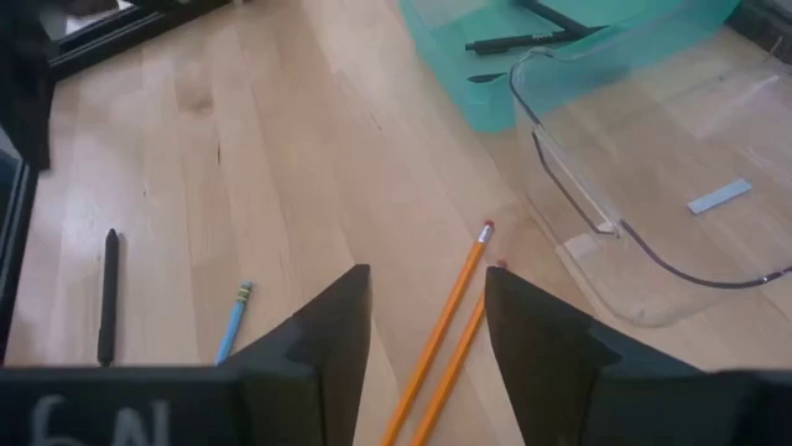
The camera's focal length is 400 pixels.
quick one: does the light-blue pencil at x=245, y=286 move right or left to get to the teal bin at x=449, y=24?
Right.
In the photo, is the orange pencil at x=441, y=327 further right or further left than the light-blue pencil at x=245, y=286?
Right.
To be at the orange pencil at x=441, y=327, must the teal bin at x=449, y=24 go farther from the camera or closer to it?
Closer.
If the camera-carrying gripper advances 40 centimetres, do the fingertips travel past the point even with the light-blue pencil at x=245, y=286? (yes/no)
Yes.
